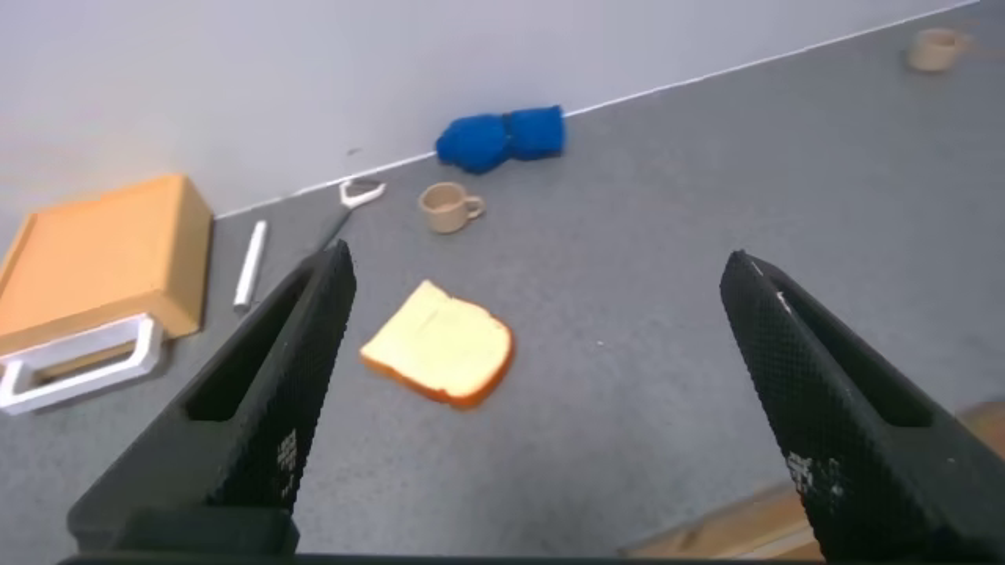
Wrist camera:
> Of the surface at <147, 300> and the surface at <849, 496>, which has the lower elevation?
the surface at <147, 300>
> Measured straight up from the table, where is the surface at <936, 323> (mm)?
0 mm
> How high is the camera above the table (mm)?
423 mm
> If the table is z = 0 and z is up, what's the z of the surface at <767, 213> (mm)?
0 mm
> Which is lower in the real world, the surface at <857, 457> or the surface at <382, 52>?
the surface at <382, 52>
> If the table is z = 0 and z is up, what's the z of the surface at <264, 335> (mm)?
353 mm
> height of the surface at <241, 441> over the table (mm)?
360 mm
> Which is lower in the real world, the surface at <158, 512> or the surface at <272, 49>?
the surface at <272, 49>
